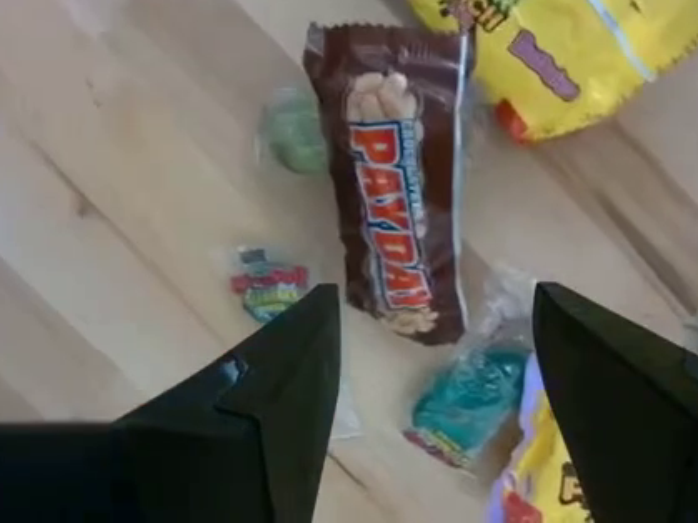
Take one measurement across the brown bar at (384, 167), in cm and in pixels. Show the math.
Physical span: about 8.2 cm
Opposite edges: (380, 319), (389, 26)
Span in the image = sqrt((389 - 380)^2 + (319 - 26)^2) = 293 px
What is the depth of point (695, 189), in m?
0.158
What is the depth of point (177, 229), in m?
0.188
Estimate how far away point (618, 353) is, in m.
0.078
